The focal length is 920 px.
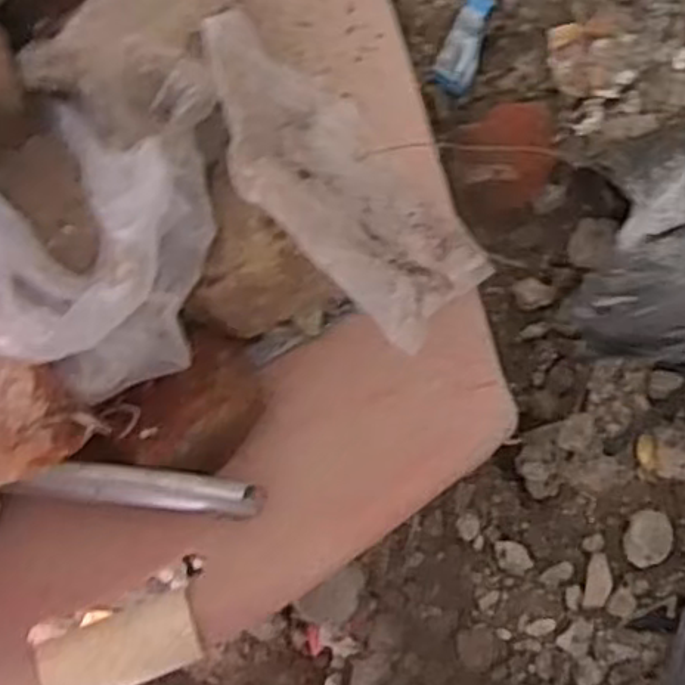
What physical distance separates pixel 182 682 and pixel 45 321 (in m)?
0.274

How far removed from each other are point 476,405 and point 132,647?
0.190 metres

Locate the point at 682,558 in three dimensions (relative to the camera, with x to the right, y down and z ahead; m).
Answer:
(0.195, 0.124, 0.516)

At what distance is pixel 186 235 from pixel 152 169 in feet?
0.131

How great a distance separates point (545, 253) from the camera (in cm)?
51.3

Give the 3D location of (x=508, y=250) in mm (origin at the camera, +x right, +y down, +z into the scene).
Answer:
(91, -51, 507)

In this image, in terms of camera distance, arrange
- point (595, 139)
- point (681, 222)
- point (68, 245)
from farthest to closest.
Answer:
point (595, 139)
point (681, 222)
point (68, 245)

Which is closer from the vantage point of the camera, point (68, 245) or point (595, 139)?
point (68, 245)

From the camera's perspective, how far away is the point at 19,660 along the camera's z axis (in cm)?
39.9

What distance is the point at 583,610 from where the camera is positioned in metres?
0.510

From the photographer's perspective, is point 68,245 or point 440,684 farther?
point 440,684

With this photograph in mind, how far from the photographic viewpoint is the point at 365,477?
0.441 meters

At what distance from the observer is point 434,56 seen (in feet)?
1.604

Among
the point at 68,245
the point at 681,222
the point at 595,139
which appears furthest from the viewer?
the point at 595,139

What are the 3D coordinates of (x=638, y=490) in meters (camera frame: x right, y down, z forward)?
(0.168, 0.084, 0.513)

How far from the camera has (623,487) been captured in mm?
510

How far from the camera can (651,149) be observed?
459 mm

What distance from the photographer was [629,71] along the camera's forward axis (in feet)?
1.510

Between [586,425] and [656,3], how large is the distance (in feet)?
0.704

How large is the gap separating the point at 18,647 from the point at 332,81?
0.301 m

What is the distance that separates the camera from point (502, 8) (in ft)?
1.584

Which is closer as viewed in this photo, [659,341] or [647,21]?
[659,341]

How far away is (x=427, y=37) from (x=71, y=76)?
0.624 ft
